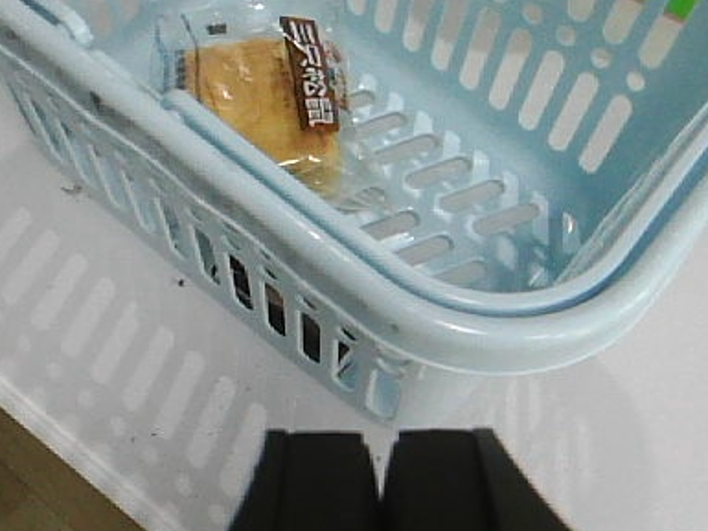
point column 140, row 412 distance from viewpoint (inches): 16
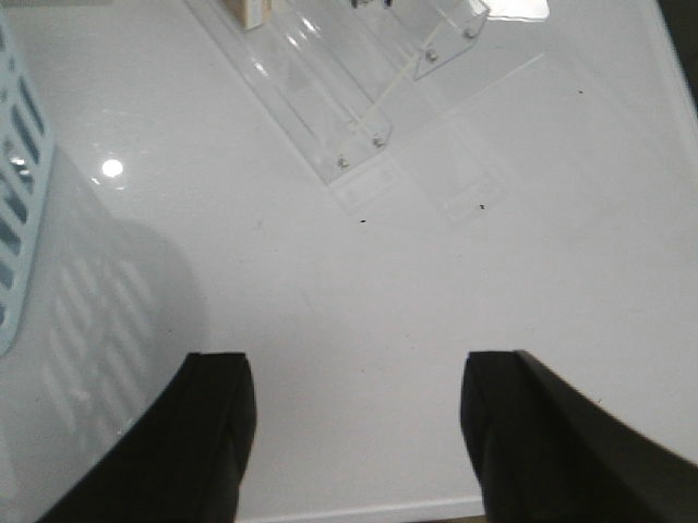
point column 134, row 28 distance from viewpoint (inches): 16
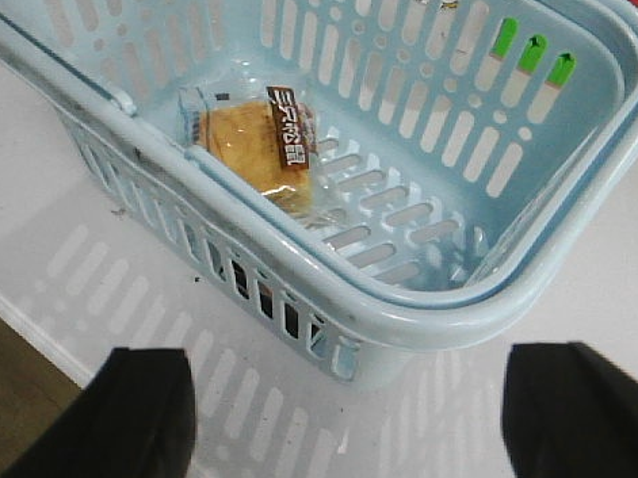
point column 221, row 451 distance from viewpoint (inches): 15
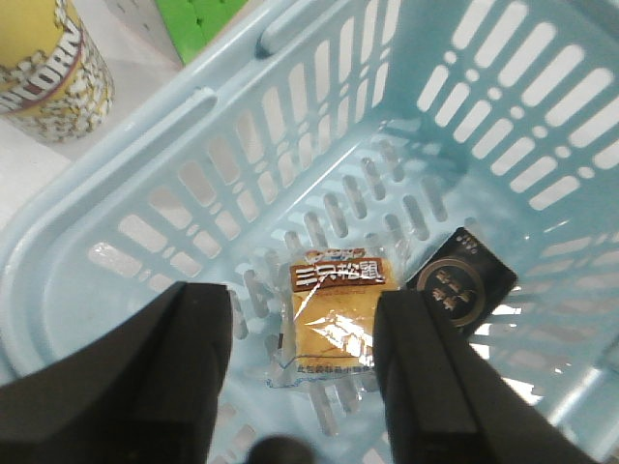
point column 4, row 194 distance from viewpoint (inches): 15
